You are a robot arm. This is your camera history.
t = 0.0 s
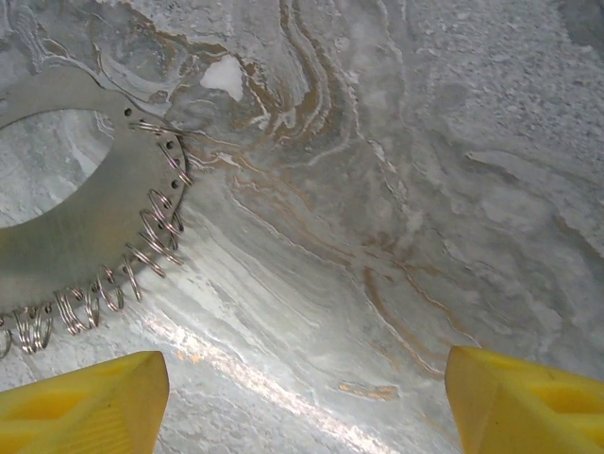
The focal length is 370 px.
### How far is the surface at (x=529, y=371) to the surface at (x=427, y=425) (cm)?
8.6 centimetres

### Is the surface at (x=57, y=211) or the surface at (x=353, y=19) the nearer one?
The surface at (x=353, y=19)

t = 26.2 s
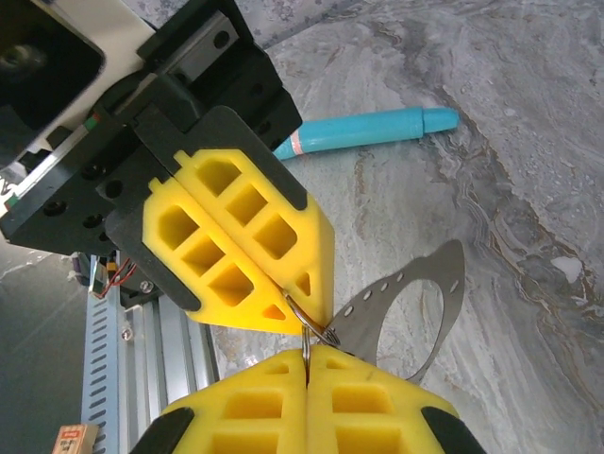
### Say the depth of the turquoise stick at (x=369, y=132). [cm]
38.9 centimetres

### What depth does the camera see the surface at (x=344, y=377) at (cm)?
7.4 centimetres

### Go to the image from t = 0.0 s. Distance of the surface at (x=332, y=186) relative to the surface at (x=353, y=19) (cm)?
7.1 centimetres

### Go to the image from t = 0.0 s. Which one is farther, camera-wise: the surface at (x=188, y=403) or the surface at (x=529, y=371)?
The surface at (x=188, y=403)

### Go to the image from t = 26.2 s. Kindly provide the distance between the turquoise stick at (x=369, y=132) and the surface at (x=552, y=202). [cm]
18.1 centimetres

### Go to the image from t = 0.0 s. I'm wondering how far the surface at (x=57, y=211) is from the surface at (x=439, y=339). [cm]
18.7 centimetres

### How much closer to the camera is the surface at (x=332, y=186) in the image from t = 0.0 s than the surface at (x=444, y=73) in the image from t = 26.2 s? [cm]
28.6 centimetres

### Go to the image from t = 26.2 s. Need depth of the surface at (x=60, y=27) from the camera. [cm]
7.7 centimetres

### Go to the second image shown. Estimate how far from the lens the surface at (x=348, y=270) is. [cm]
33.5 centimetres

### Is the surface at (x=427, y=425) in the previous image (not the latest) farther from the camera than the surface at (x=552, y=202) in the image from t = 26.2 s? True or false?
False

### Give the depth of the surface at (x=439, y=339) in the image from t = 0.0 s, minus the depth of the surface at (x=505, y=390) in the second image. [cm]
-10.2 centimetres

